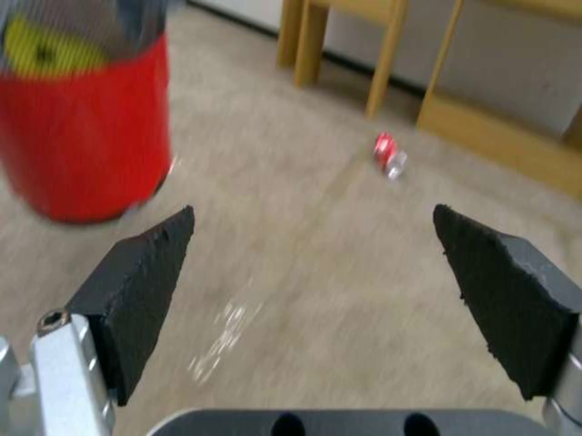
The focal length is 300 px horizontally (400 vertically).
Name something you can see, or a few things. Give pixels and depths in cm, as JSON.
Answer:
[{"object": "carpet", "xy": [291, 254], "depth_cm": 54.9}, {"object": "can", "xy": [388, 154], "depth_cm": 87.1}]

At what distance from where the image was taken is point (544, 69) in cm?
134.6

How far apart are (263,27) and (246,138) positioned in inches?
53.59

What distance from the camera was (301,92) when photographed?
4.115ft

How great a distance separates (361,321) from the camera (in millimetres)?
473

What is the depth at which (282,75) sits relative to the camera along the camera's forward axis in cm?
139.5

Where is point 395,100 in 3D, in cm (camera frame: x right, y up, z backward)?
(51.9, 44.2, -146.9)

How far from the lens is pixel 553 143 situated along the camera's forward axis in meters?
1.081

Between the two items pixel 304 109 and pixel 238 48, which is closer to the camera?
pixel 304 109

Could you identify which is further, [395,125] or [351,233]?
[395,125]

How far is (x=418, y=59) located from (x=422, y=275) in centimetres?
131.6

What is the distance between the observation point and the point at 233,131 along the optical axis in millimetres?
861

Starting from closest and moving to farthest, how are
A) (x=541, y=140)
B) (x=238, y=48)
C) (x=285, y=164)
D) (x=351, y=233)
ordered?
(x=351, y=233), (x=285, y=164), (x=541, y=140), (x=238, y=48)

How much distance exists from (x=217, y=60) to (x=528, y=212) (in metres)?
1.270

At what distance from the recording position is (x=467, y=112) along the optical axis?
1138 mm

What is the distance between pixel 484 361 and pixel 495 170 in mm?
802

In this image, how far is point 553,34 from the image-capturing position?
129.8 cm

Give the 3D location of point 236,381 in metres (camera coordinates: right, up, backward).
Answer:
(-0.068, -0.152, -0.367)
